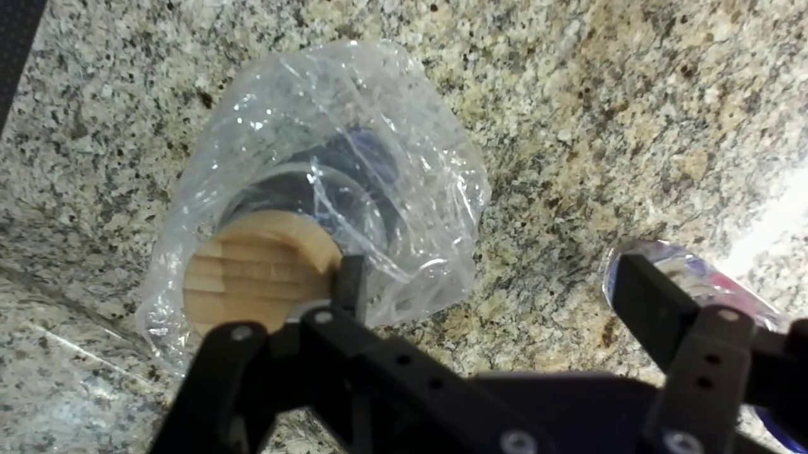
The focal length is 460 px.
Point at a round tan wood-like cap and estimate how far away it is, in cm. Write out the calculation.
Location: (262, 268)
Opposite edges: (187, 317), (325, 232)
Size in the image = sqrt((325 - 187)^2 + (317 - 232)^2) = 162 px
Real size ≈ 5.1 cm
Distance = focal length * real size / size in the image = 460 * 5.1 / 162 = 14.5 cm
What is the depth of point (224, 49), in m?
0.336
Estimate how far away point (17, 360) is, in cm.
28.7
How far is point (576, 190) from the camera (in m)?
0.359
